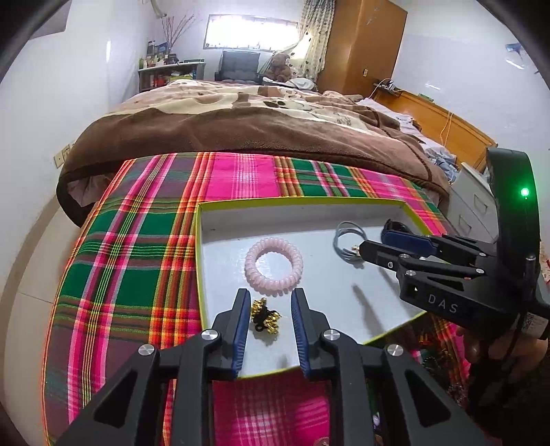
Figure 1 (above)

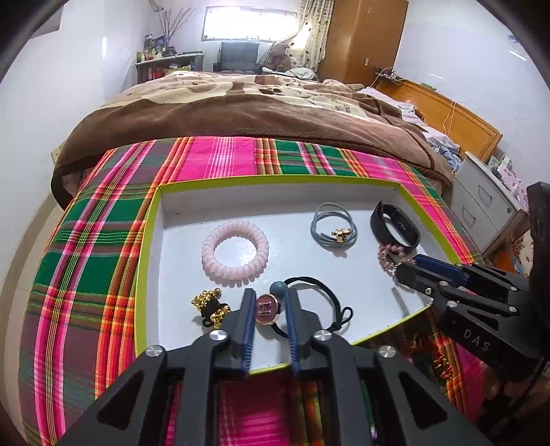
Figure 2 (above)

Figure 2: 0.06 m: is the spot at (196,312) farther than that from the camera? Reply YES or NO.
YES.
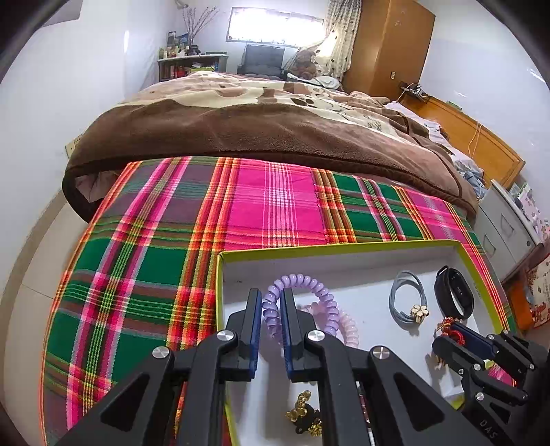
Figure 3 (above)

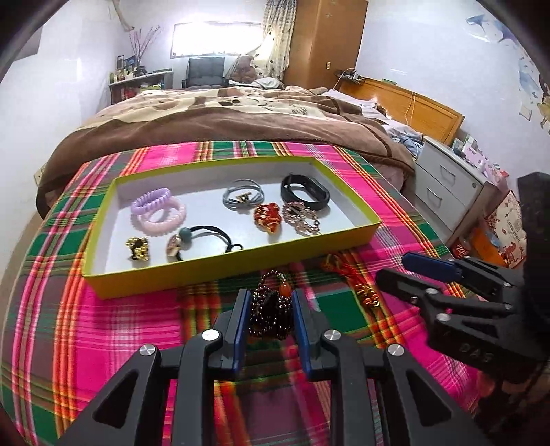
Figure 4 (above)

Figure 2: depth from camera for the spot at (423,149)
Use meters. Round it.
About 0.71 m.
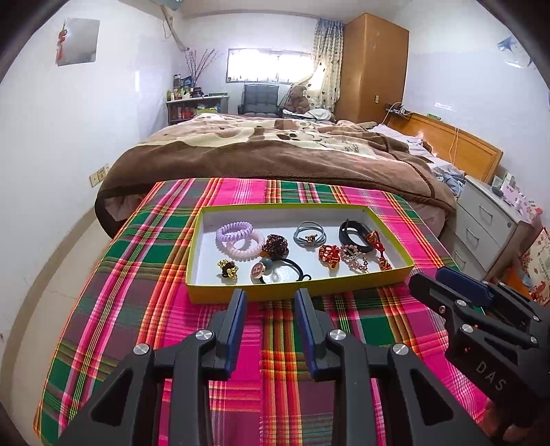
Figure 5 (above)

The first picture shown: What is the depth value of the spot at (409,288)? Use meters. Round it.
About 0.11 m.
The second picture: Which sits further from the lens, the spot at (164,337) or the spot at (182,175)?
The spot at (182,175).
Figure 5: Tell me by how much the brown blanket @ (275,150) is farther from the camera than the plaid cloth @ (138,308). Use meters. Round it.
About 0.63 m.
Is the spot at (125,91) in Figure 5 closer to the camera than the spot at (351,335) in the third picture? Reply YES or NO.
NO.
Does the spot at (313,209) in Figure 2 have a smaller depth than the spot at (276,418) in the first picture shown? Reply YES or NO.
NO.
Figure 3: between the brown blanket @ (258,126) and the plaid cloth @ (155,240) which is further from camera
The brown blanket.
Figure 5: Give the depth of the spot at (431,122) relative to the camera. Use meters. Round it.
About 1.24 m.
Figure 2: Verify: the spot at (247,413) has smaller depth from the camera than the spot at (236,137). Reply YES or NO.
YES.
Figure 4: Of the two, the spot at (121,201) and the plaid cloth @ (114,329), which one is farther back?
The spot at (121,201).
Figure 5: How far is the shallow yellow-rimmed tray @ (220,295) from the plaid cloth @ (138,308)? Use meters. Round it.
About 0.10 m.
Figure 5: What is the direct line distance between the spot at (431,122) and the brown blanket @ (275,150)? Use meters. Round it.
About 1.59 m.
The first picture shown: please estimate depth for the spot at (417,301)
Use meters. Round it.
About 0.10 m.
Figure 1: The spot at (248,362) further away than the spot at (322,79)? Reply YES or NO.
NO.
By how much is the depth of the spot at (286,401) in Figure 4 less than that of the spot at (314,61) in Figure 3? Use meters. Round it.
1.72 m.
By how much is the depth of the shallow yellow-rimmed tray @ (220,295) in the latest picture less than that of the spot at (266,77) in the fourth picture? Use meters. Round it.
1.95 m.
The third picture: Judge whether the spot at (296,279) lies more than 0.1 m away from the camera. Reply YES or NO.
YES.
